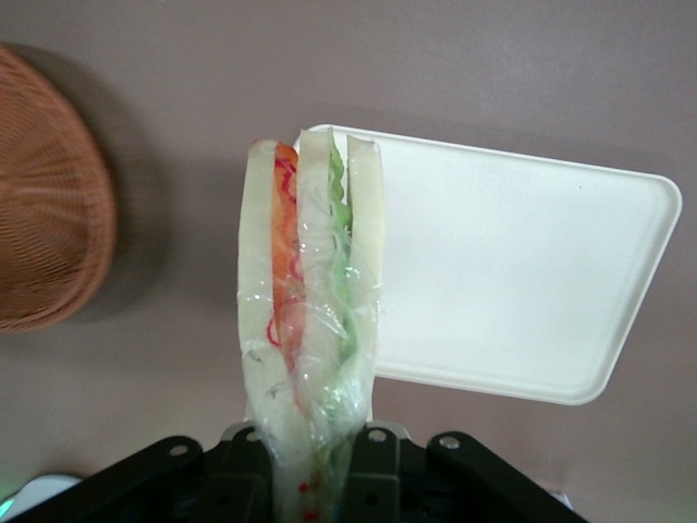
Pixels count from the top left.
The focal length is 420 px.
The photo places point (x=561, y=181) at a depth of 41.3 centimeters.
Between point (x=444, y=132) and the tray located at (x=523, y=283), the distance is 18.1 centimeters.
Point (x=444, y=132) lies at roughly 40.5 centimeters from the camera.
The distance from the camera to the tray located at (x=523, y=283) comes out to 45.2 centimeters.
